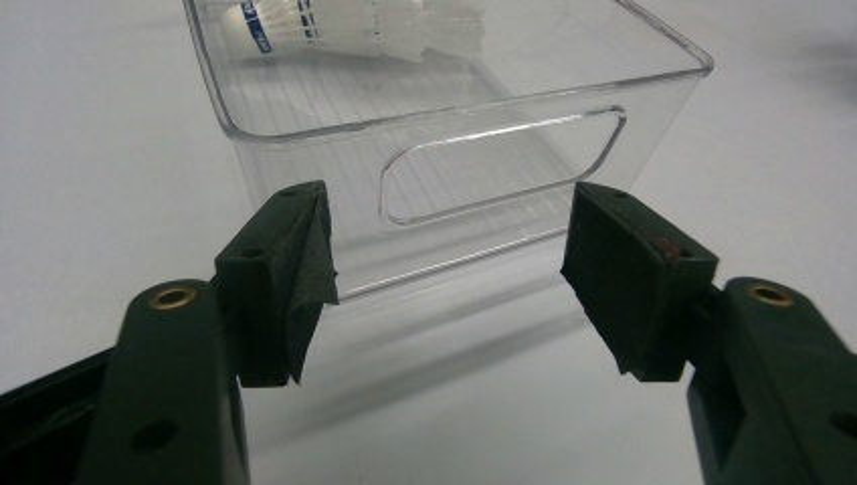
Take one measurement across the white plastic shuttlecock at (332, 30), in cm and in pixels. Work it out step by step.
True size ≈ 17.2 cm
Opposite edges: (223, 30), (484, 30)
Size in the image = 484 − 223 = 261 px
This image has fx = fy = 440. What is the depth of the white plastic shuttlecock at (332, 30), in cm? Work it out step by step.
Depth = focal length × true size / size in the image = 440 × 17.2 / 261 = 29.0 cm
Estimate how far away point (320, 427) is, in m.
0.133
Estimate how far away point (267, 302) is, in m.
0.074
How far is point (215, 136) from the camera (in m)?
0.207
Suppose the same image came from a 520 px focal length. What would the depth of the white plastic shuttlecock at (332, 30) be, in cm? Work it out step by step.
Depth = focal length × true size / size in the image = 520 × 17.2 / 261 = 34.3 cm
